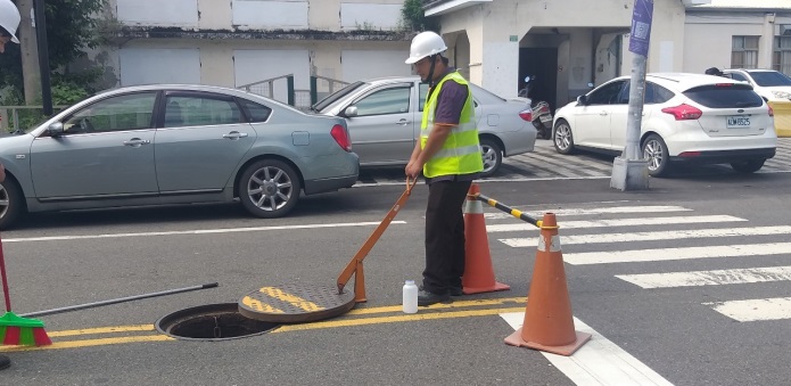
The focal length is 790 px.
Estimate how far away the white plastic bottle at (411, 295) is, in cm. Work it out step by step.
Edge pixels: (410, 280), (410, 313)
Real span ≈ 23.9 cm
Span in the image = 313 - 280 = 33 px
Depth = focal length × real span / span in the image = 790 × 23.9 / 33 = 572.2 cm
